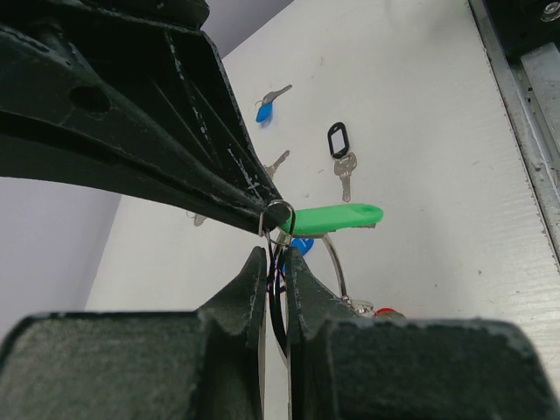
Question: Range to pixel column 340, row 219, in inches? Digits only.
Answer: 5.6

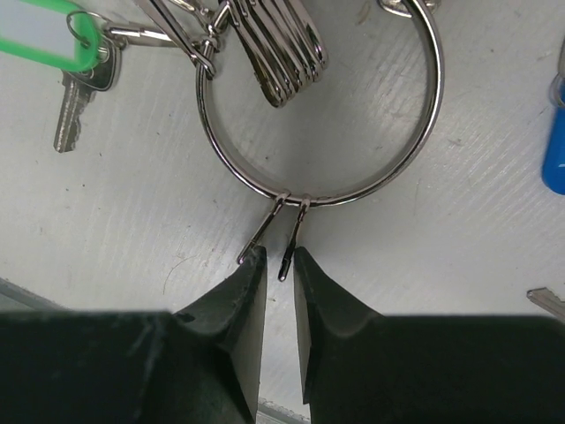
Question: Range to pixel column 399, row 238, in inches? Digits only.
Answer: 5.6

